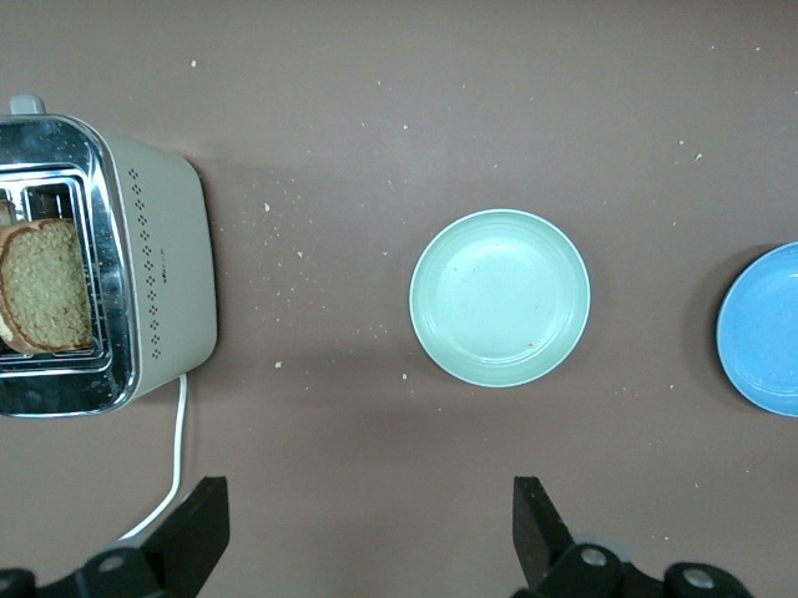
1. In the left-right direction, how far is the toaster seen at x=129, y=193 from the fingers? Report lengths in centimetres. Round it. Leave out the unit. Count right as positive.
-22
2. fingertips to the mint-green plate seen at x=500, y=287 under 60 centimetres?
yep
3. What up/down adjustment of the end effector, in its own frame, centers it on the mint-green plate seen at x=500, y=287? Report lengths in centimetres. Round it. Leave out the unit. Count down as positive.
-5
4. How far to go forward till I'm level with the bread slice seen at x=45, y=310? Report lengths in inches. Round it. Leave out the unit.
8
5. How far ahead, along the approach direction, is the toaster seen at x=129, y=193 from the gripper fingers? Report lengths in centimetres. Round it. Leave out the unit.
25
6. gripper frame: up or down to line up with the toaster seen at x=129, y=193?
up
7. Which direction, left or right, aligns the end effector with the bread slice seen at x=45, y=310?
left
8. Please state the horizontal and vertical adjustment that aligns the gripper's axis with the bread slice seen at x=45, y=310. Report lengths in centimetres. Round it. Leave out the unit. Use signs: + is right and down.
(-27, -4)
